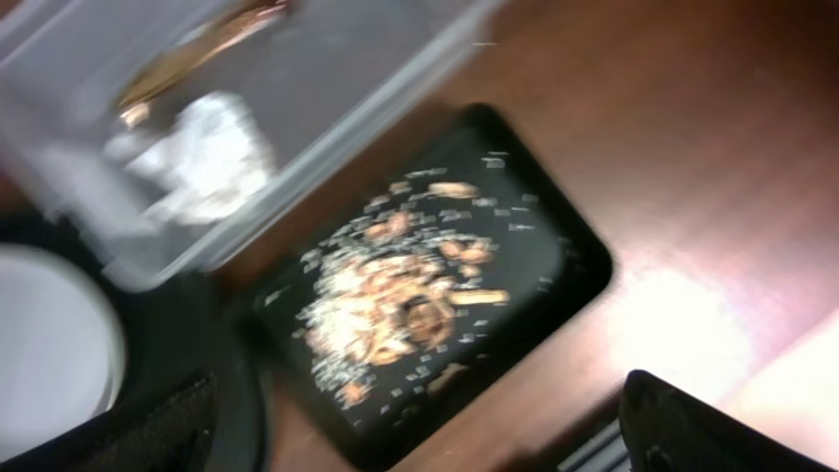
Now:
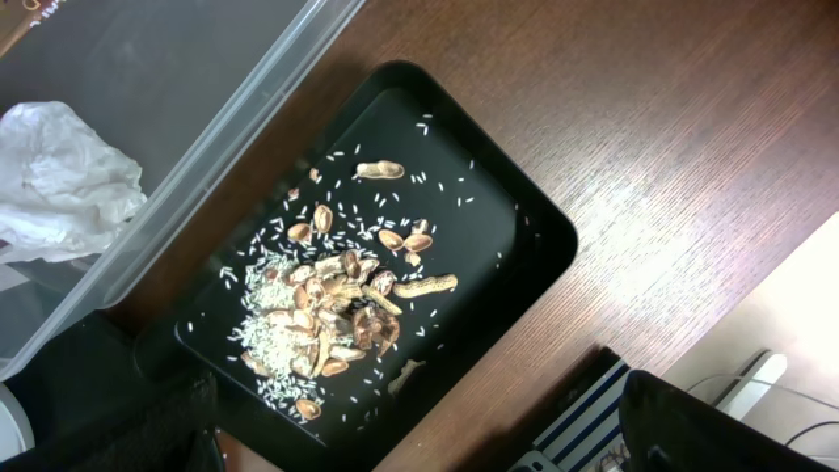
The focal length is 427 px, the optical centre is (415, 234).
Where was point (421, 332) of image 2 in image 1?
[465, 339]
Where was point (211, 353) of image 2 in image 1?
[281, 326]
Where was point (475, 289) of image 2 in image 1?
[519, 307]
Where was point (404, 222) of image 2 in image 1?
[462, 237]
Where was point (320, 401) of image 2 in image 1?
[364, 390]
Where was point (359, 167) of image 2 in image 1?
[432, 186]
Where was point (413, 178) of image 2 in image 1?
[473, 202]
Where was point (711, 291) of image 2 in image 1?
[740, 348]
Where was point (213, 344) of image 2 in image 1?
[283, 318]
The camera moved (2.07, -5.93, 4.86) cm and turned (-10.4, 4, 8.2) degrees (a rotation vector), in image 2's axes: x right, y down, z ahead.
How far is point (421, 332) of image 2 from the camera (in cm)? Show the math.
Same point in image 1: (465, 339)
Lens distortion: small
Without the rotation = (465, 339) rotated by (10.4, -4, -8.2) degrees = (443, 254)
Shift in y = 254 - 332 = -78 px
Pixels from centre = 254 - 234 = 20 px
Depth = (focal length * move down - pixels from centre * move ahead) / shift = (427 * (-5.93) - 20 * 4.86) / (-78) = (-2532.11 - 97.2) / (-78) = -2629.31 / (-78) = 33.7 cm
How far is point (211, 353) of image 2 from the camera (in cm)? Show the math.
Same point in image 1: (281, 326)
Lens distortion: small
Without the rotation = (281, 326) rotated by (10.4, -4, -8.2) degrees = (261, 269)
Shift in y = 269 - 353 = -84 px
Pixels from centre = 269 - 234 = 35 px
Depth = (focal length * move down - pixels from centre * move ahead) / shift = (427 * (-5.93) - 35 * 4.86) / (-84) = (-2532.11 - 170.1) / (-84) = -2702.21 / (-84) = 32.2 cm
